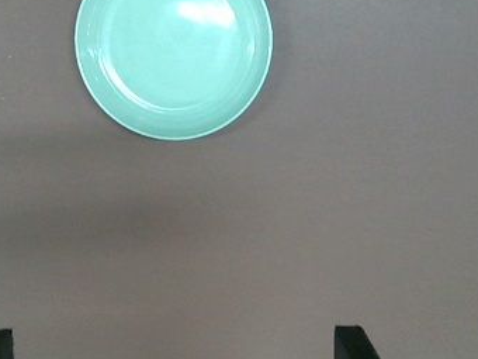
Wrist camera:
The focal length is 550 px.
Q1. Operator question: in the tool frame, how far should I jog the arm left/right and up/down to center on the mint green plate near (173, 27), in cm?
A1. Left 2.3 cm, up 12.7 cm

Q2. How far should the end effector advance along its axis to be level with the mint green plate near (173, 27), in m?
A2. 0.418 m

